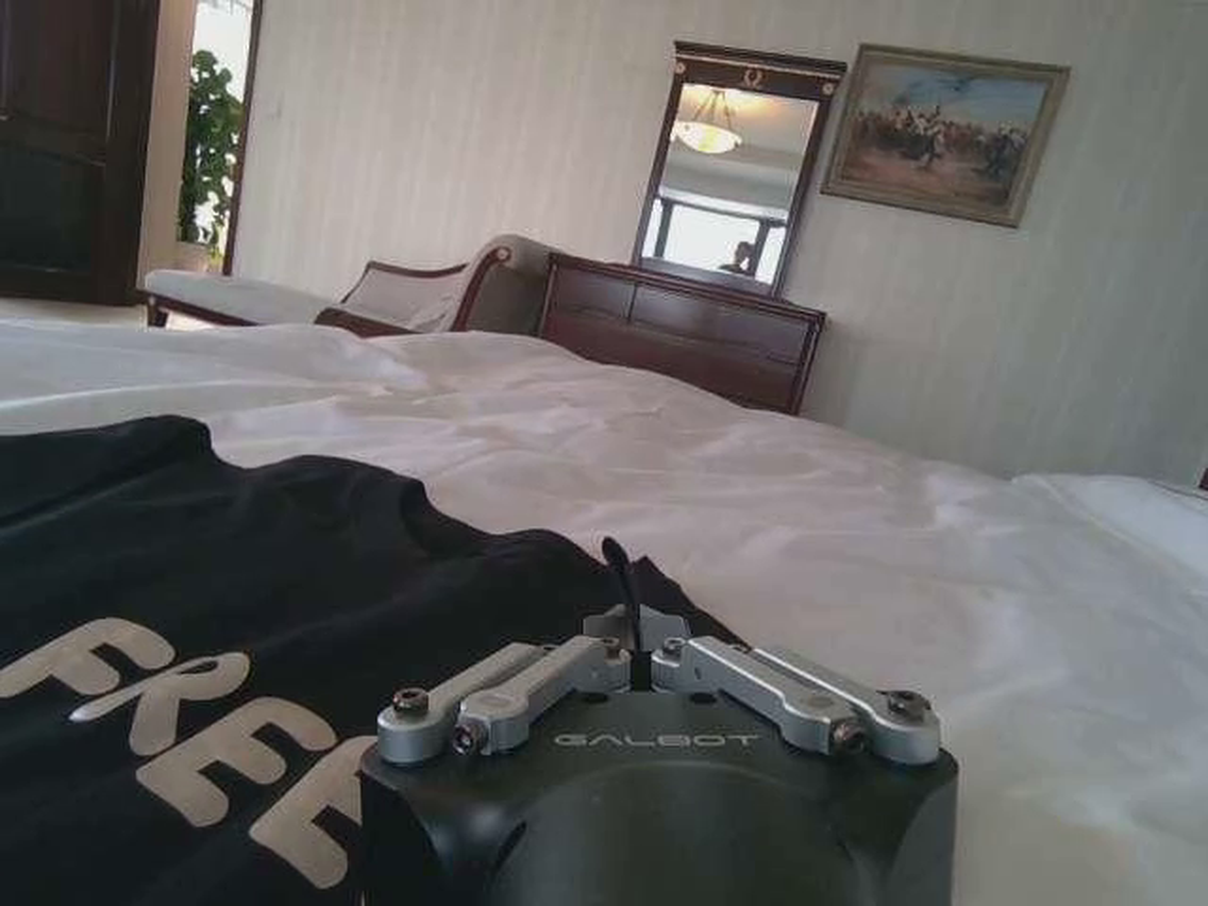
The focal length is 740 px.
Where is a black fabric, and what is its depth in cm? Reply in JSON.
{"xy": [321, 567], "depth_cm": 34.4}
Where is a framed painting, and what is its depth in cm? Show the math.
Position in the image: (940, 131)
Edge pixels: (845, 112), (1042, 147)
Size in pixels = √((1042 - 845)² + (147 - 112)²) = 200 px
Physical size ≈ 77.3 cm
Depth = focal length · physical size / size in pixels = 740 · 77.3 / 200 = 286.0 cm
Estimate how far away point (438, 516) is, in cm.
44.2
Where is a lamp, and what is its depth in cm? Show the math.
Position in the image: (703, 133)
Edge pixels: (696, 111), (730, 149)
Size in pixels = √((730 - 696)² + (149 - 111)²) = 51 px
Physical size ≈ 22.7 cm
Depth = focal length · physical size / size in pixels = 740 · 22.7 / 51 = 329.4 cm
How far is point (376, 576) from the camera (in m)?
0.349
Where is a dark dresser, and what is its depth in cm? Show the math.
Position in the image: (744, 348)
Edge pixels: (546, 301), (811, 365)
Size in pixels = √((811 - 546)² + (365 - 301)²) = 273 px
Physical size ≈ 111.1 cm
Depth = focal length · physical size / size in pixels = 740 · 111.1 / 273 = 301.2 cm
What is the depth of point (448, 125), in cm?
364.7
